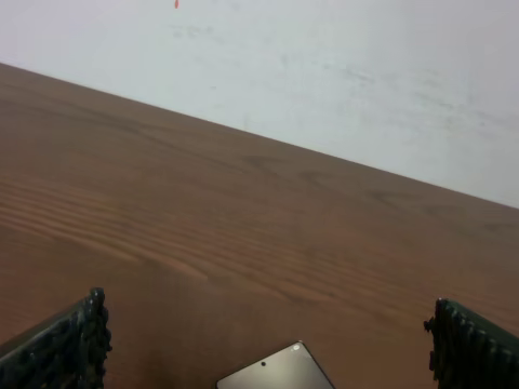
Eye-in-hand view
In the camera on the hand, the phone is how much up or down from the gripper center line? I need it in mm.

In the wrist camera image, the vertical offset of the phone from the gripper's pointing line is 153 mm down.

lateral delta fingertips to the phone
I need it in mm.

In the left-right direction, the phone is displaced from the claw by 6 mm right.

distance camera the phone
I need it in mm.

Looking through the camera, the phone is about 252 mm away.

